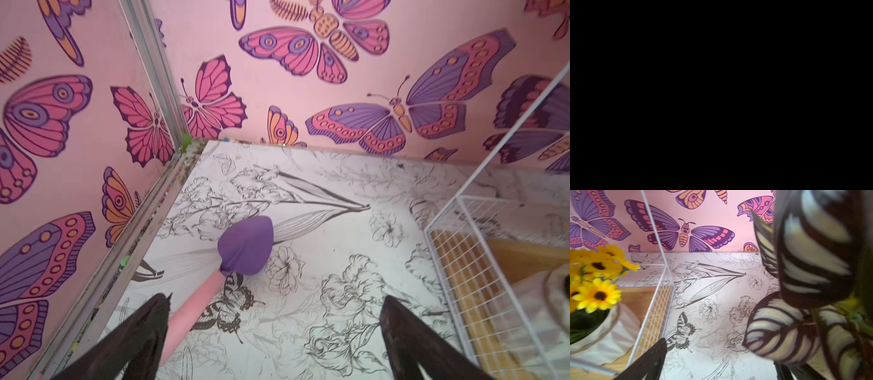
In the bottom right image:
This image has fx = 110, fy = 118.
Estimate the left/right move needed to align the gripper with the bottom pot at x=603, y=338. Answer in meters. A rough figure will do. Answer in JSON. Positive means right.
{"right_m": -0.17}
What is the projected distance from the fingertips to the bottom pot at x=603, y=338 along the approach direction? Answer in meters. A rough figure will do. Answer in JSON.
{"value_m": 0.04}
